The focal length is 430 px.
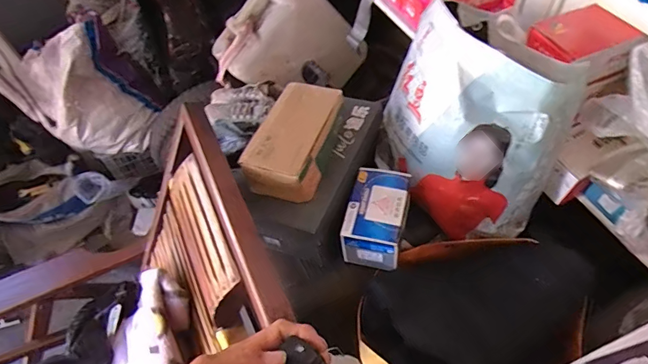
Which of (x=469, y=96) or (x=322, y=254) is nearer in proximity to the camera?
(x=469, y=96)

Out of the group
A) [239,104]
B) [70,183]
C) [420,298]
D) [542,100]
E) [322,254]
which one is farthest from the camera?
[70,183]

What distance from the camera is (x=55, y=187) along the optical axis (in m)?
1.219

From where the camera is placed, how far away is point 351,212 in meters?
0.648

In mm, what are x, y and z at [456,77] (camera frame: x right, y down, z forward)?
(181, -143, 588)

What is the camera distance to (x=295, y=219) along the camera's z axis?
62.4cm

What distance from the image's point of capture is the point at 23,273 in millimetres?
844

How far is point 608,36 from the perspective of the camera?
2.144 ft

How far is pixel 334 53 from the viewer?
1.217 meters

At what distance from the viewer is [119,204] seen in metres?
1.281

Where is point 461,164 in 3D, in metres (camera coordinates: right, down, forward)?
(0.201, -0.026, 0.629)

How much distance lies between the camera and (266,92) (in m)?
1.029

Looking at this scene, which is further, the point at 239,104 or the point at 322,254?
the point at 239,104

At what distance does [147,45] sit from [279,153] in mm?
928

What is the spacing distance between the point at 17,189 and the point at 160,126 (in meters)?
0.500

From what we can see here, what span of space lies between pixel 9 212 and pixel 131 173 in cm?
33.3

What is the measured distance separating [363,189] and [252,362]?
0.379 metres

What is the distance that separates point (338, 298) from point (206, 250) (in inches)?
9.10

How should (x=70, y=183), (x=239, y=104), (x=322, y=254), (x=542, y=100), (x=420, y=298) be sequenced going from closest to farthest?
(x=542, y=100), (x=420, y=298), (x=322, y=254), (x=239, y=104), (x=70, y=183)

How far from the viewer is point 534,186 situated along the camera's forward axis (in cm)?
64.3

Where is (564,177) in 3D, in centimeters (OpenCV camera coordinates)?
(37.2, -0.7, 66.6)

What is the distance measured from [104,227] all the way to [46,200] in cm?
16.8

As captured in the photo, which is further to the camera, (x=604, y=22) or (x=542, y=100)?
(x=604, y=22)
